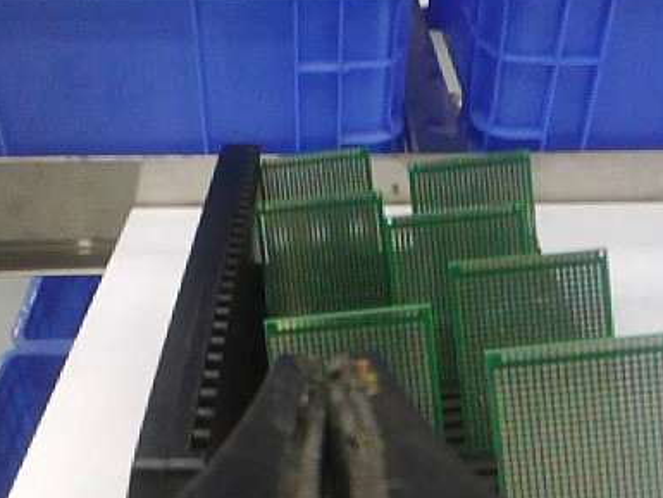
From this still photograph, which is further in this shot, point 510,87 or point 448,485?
point 510,87

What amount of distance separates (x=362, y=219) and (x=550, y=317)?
0.345 feet

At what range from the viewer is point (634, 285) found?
0.506m

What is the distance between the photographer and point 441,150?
60.0 cm

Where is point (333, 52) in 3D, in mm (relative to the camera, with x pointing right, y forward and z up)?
(1, 552, 129)

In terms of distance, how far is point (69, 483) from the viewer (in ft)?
1.189

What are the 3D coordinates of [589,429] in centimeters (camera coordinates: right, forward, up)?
(8.3, 27.6, -5.8)

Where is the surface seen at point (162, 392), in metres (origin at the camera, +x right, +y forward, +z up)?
(-0.052, 0.264, -0.044)

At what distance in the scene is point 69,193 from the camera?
59.7 centimetres

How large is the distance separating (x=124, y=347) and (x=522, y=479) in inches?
9.57

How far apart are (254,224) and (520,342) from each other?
0.441ft

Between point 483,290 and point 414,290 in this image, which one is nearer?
point 483,290

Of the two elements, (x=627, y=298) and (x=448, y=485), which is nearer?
(x=448, y=485)

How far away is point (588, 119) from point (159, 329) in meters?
0.328

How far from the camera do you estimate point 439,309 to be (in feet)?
1.226

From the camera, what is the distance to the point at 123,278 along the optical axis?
20.19 inches

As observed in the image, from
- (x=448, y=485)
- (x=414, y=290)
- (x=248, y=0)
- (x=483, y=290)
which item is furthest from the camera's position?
(x=248, y=0)

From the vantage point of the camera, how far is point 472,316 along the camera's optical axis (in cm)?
32.6

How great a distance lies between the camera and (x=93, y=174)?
1.931 feet

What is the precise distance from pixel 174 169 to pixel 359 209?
233 millimetres

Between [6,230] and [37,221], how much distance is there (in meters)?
0.024

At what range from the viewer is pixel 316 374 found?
122 millimetres

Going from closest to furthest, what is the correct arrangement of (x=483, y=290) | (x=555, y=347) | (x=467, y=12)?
1. (x=555, y=347)
2. (x=483, y=290)
3. (x=467, y=12)
